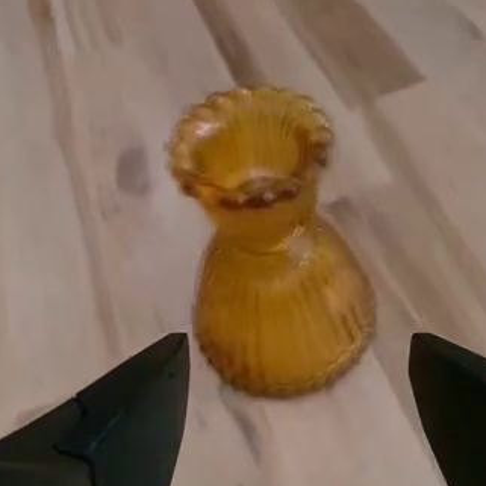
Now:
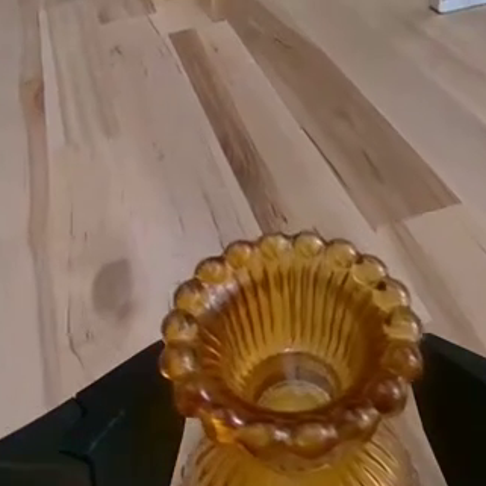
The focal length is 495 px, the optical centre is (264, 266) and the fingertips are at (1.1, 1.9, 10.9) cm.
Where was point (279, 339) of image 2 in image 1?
[249, 163]
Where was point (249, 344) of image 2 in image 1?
[229, 167]
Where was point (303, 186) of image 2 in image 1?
[287, 72]
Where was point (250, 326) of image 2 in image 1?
[229, 154]
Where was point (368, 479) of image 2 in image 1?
[322, 265]
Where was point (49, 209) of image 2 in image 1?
[70, 110]
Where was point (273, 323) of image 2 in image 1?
[244, 151]
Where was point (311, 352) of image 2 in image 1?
[270, 173]
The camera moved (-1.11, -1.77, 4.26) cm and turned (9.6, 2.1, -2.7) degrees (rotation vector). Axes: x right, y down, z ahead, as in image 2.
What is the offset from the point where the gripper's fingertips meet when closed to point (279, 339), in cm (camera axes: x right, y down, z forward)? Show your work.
Match in image 1: (249, 163)
Lens distortion: small
Corrected for the turn = (249, 163) rotated by (-9.6, -2.1, 2.7) degrees = (234, 246)
Parallax in y = 246 − 339 = -93 px
Pixels from centre = 246 − 266 = -20 px
Depth = (focal length × move down − pixels from centre × move ahead) ÷ parallax = (495 × (-1.77) − (-20) × 4.26) ÷ (-93) = (-876.15 − (-85.2)) ÷ (-93) = -790.95 ÷ (-93) = 8.5 cm
Right of the camera = (x − centre x) × depth ÷ focal length = (279 − 264) × 8.5 ÷ 495 = 0.3 cm
Down from the camera = (y − centre y) × depth ÷ focal length = (339 − 266) × 8.5 ÷ 495 = 1.3 cm
Offset = (right, down, depth) − fingertips = (0.3, 1.3, 8.5) − (1.1, 1.9, 10.9) = (-0.8, -0.6, -2.4) cm
Would the fingertips close on that exact spot? maybe
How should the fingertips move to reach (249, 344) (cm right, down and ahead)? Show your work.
Match in image 1: (229, 167)
Lens distortion: small
Corrected for the turn = (229, 167) rotated by (-9.6, -2.1, 2.7) degrees = (214, 249)
Parallax in y = 249 − 344 = -95 px
Pixels from centre = 249 − 266 = -17 px
Depth = (focal length × move down − pixels from centre × move ahead) ÷ parallax = (495 × (-1.77) − (-17) × 4.26) ÷ (-95) = (-876.15 − (-72.42)) ÷ (-95) = -803.73 ÷ (-95) = 8.5 cm
Right of the camera = (x − centre x) × depth ÷ focal length = (249 − 264) × 8.5 ÷ 495 = -0.3 cm
Down from the camera = (y − centre y) × depth ÷ focal length = (344 − 266) × 8.5 ÷ 495 = 1.3 cm
Offset = (right, down, depth) − fingertips = (-0.3, 1.3, 8.5) − (1.1, 1.9, 10.9) = (-1.4, -0.6, -2.4) cm
Would the fingertips close on that exact spot? maybe
